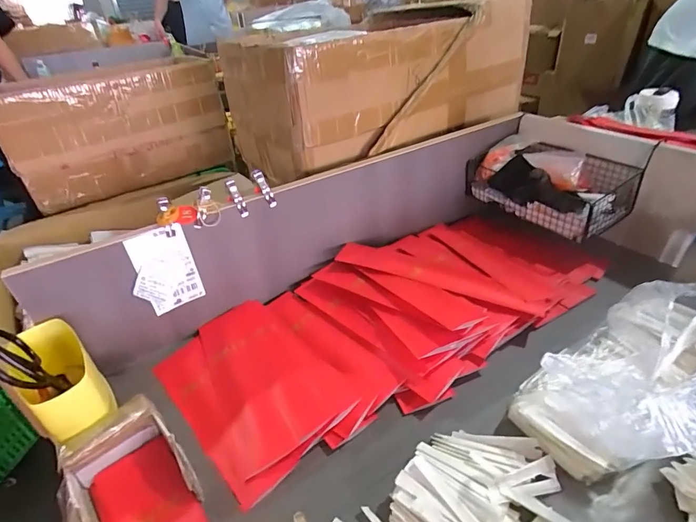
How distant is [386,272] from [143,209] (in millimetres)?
645

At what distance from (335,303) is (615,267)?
520 millimetres

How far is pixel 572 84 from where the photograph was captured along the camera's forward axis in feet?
5.74

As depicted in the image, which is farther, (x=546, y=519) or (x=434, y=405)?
(x=434, y=405)

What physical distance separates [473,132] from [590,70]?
1265mm

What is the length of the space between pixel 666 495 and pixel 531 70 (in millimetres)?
2131

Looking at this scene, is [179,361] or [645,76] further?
[645,76]

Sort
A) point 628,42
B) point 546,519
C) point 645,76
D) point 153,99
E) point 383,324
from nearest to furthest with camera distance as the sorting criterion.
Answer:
1. point 546,519
2. point 383,324
3. point 153,99
4. point 645,76
5. point 628,42

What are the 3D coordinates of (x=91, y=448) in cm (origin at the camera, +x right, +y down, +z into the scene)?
(-28.1, 20.5, 44.3)

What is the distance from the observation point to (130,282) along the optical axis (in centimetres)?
56.6

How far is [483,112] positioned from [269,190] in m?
0.55

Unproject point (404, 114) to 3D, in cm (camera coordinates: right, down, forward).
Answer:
(10.6, -27.3, 75.5)

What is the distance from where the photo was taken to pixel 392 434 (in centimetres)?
48.9

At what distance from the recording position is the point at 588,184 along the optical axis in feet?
2.54

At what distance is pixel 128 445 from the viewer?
47.8cm

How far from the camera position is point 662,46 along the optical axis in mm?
1209

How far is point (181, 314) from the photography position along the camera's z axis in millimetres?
634

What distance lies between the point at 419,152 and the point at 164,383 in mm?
571

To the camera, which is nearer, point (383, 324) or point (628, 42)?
point (383, 324)

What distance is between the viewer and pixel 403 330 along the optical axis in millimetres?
568

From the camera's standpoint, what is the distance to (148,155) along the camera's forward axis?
3.596ft

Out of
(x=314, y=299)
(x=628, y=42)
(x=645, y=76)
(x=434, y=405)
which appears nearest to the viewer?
(x=434, y=405)

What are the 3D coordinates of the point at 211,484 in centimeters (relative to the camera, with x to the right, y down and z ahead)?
(-15.5, 25.3, 45.8)
